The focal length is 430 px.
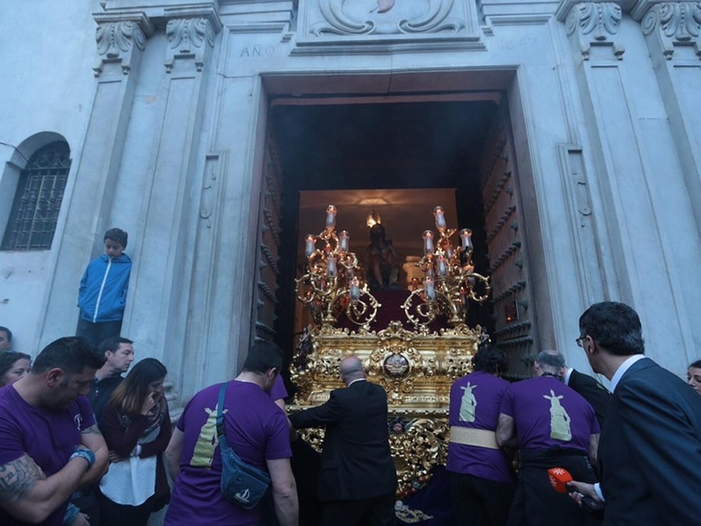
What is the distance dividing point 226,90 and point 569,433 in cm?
584

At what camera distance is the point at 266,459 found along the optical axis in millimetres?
2530

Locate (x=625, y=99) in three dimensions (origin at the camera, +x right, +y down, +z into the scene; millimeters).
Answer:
(3558, -2116, 5608)

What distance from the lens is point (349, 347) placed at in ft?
18.1

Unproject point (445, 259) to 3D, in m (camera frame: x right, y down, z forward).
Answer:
(1.31, -0.04, 6.00)

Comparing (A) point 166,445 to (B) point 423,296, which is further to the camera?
(B) point 423,296

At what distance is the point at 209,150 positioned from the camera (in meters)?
5.82

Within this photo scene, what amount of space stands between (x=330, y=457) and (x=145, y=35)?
633 cm

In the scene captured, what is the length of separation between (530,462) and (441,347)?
2297 mm

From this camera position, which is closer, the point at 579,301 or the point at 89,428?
the point at 89,428

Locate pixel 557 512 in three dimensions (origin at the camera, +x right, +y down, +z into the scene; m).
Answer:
(1.44, 1.73, 3.02)

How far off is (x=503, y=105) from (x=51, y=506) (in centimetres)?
718

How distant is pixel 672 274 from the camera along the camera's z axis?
490 cm

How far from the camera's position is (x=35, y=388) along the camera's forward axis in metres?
2.02

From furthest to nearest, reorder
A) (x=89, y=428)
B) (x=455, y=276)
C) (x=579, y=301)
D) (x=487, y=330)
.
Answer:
1. (x=487, y=330)
2. (x=455, y=276)
3. (x=579, y=301)
4. (x=89, y=428)

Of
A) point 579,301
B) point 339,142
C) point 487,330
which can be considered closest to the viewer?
point 579,301

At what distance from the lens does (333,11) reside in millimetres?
6465

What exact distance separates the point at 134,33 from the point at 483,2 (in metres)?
5.06

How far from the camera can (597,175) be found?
545cm

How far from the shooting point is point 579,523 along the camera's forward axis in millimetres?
2988

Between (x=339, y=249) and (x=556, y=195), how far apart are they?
9.64 ft

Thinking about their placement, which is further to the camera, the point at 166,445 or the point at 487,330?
the point at 487,330

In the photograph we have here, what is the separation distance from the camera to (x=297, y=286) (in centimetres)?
629
